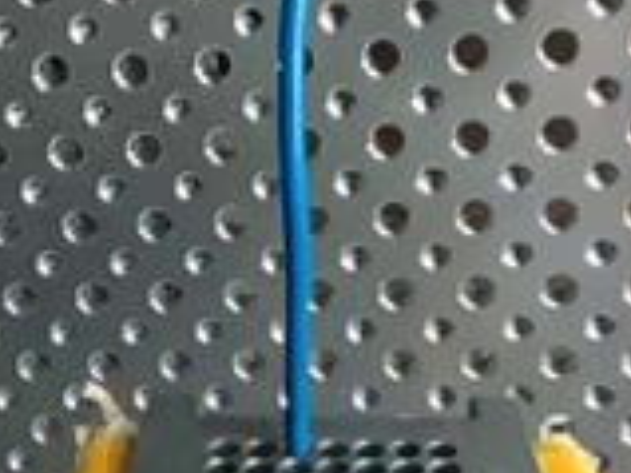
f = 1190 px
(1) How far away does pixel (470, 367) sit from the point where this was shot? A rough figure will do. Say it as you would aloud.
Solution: thirty-one centimetres
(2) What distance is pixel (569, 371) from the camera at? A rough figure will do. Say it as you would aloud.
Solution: thirty centimetres
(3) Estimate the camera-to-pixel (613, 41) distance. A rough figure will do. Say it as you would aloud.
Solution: twenty-seven centimetres
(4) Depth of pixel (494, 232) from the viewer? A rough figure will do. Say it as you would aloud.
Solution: twenty-nine centimetres
